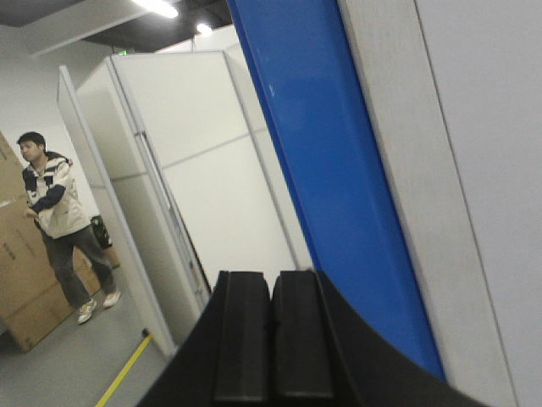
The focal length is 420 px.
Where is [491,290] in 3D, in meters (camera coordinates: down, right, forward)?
(0.067, 0.147, 0.282)

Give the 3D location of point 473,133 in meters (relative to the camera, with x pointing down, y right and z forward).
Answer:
(-0.032, 0.115, 0.239)

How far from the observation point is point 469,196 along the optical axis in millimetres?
256

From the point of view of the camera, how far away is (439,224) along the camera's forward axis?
0.286 m

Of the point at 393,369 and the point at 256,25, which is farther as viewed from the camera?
the point at 256,25

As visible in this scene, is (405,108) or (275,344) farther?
(405,108)

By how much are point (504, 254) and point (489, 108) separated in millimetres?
93

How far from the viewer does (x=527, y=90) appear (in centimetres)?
22.7

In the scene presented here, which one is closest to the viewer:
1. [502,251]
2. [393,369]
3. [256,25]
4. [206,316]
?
[393,369]

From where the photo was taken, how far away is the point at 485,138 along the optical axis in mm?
239

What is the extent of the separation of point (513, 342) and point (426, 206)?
11.9cm

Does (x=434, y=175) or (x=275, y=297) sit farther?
(x=434, y=175)

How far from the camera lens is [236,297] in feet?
0.330

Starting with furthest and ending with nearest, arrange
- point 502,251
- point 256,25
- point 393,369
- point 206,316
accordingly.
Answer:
1. point 502,251
2. point 256,25
3. point 206,316
4. point 393,369

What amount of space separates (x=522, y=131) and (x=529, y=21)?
5.8 centimetres

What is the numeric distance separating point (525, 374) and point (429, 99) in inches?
8.30

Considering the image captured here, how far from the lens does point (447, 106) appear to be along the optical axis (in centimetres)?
23.6

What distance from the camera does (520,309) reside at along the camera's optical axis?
10.98 inches

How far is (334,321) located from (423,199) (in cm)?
21.2

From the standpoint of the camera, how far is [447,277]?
0.985 feet

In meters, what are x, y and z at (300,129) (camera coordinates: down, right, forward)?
(-0.034, 0.017, 0.240)

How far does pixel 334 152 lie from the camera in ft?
0.831
